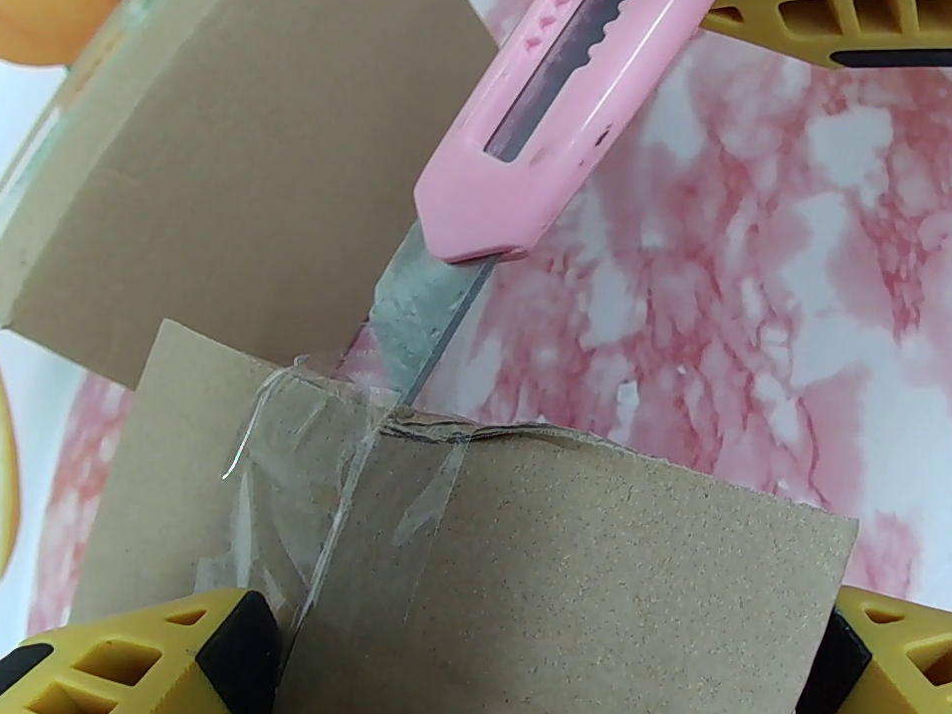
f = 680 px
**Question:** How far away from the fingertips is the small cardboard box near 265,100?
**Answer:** 209mm.

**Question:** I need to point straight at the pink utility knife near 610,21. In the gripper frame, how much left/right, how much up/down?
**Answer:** Right: 19mm, up: 77mm.

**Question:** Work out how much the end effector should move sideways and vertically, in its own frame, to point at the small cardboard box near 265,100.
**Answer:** Left: 87mm, up: 45mm.

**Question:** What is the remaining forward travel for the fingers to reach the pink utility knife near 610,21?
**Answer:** 41mm.

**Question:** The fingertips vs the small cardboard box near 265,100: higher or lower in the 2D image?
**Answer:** Lower.

